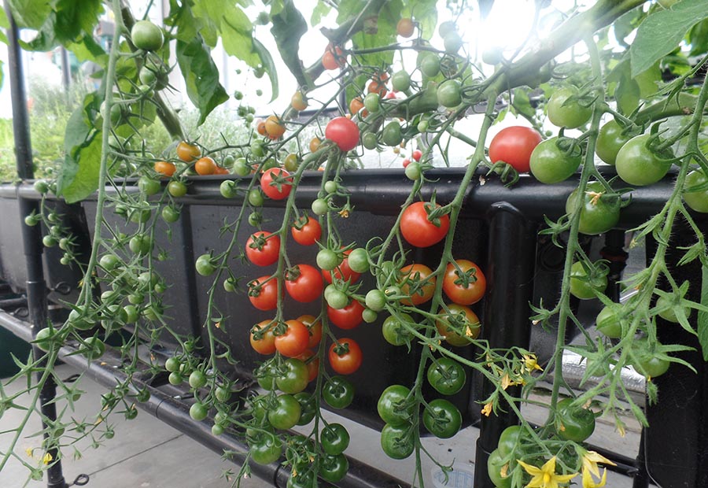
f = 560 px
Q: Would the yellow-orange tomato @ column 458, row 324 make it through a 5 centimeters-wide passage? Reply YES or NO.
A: YES.
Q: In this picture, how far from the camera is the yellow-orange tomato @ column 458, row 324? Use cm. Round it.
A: 30 centimeters.
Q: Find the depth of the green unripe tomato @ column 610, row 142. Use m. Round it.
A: 0.28 meters.
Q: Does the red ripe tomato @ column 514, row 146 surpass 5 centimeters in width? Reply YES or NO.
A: NO.
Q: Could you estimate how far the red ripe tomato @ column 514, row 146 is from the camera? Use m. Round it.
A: 0.31 meters.
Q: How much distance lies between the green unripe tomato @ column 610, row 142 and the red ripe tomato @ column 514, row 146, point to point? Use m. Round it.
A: 0.05 meters.
